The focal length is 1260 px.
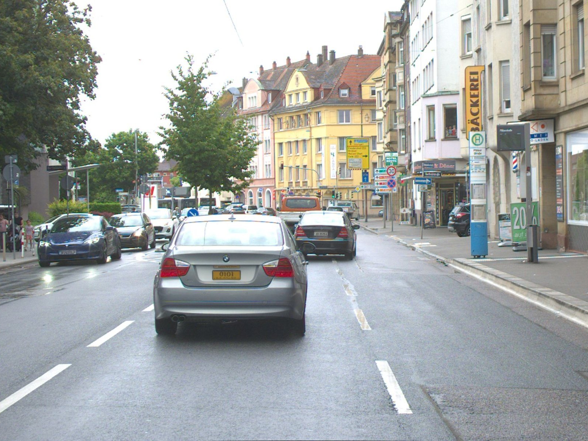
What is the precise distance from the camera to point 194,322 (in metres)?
13.5

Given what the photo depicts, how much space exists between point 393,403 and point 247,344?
4163mm

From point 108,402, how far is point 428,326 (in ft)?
22.6

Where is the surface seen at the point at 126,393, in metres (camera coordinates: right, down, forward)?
(-1.35, 1.38, 10.16)

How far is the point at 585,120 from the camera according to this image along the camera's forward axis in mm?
34073

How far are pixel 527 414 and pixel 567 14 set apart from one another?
92.7 ft

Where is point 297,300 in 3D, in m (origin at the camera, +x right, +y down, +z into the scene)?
(0.03, 0.85, 13.46)

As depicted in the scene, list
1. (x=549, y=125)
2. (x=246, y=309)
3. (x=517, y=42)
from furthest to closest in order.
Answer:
(x=517, y=42) > (x=549, y=125) > (x=246, y=309)

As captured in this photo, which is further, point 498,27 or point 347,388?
point 498,27

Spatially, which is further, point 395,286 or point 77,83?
point 77,83

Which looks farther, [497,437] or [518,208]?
[518,208]

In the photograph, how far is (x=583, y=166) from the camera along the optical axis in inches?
1400

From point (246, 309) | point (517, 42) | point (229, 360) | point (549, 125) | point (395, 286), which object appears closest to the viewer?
point (229, 360)

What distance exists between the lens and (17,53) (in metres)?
43.3

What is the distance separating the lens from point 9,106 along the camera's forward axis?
43.2 m

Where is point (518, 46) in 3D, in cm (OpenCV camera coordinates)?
(792, -608, 4431)

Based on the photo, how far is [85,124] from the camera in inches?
1850

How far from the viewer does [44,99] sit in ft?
149

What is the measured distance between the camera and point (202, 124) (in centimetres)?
4512

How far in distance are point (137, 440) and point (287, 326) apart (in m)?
5.99

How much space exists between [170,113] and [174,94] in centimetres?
70

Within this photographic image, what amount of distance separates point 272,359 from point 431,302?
770cm

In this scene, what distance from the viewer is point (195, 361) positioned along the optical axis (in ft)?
40.4
